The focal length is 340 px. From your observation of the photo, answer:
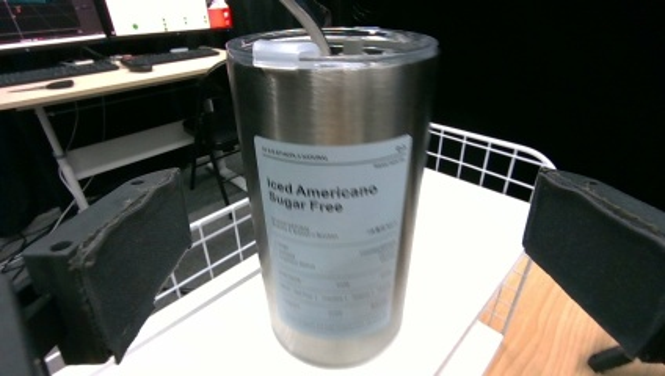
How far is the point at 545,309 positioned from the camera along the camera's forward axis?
1.516ft

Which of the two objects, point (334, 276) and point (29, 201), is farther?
point (29, 201)

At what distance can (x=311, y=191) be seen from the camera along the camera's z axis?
0.423ft

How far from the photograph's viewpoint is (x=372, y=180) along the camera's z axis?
0.421 feet

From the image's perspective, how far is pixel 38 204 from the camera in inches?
69.03

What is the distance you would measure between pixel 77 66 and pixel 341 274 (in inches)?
71.56

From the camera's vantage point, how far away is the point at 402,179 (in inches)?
5.32

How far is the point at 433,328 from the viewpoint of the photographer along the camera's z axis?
20.8cm

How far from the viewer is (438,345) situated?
19.8 centimetres

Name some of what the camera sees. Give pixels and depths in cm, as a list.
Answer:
- paper label (333,235): 13.8 cm
- steel tumbler (337,195): 12.9 cm

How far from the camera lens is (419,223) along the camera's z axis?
29.8 centimetres

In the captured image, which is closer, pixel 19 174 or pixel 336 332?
pixel 336 332

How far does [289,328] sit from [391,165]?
0.11m

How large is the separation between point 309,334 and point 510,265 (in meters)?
0.16

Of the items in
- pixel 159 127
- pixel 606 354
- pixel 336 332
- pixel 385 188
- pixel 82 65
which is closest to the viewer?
pixel 385 188

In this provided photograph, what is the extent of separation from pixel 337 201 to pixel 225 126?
66.63 inches

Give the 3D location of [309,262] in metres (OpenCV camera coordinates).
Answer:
(-0.010, 0.032, 0.148)

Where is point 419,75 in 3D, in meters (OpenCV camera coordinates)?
(0.030, -0.039, 0.117)
